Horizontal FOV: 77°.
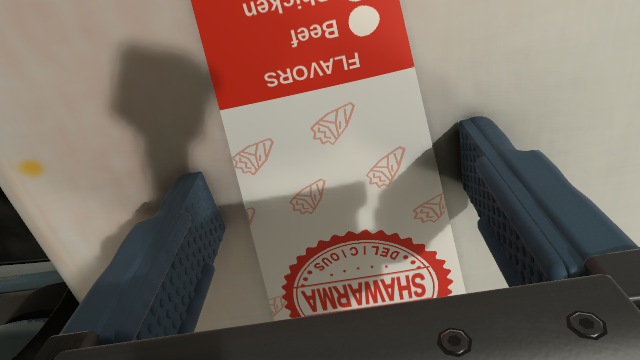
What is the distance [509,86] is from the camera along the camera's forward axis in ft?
0.442

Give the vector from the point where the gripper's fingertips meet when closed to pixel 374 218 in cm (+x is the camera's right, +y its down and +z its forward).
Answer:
(1.7, 1.6, 0.7)

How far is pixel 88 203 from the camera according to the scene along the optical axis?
0.530 feet

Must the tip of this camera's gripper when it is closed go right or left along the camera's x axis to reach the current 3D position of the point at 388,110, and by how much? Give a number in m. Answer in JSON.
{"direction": "right", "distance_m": 0.018}

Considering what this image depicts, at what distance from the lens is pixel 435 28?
126 mm

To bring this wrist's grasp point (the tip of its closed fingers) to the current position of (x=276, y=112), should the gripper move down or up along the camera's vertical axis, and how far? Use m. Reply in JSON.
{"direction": "up", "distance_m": 0.022}

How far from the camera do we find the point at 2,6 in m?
0.124

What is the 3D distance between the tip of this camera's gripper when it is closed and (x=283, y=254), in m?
0.042

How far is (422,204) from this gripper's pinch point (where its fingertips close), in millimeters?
37

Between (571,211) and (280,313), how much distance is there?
13.7 centimetres

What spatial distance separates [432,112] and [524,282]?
0.063 m

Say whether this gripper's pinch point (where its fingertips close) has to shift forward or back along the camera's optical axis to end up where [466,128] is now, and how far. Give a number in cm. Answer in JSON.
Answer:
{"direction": "back", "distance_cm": 2.0}

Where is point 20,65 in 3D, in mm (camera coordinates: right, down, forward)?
(-99, -38, 134)

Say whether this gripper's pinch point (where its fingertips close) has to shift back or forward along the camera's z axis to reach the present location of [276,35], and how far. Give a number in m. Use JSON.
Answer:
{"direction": "back", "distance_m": 0.029}

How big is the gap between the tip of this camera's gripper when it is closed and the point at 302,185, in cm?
1.2

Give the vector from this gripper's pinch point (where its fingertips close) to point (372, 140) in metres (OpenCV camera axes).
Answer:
(0.014, -0.013, -0.011)

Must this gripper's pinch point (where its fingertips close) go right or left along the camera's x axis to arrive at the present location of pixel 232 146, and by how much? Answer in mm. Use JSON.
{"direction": "left", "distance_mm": 36}

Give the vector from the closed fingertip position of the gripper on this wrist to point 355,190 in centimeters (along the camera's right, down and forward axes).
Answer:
(0.9, 0.5, 0.0)

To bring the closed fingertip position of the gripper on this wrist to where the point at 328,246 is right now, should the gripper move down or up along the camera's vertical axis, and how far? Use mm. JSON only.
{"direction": "down", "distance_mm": 28}

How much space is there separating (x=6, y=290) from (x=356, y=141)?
3.657 feet
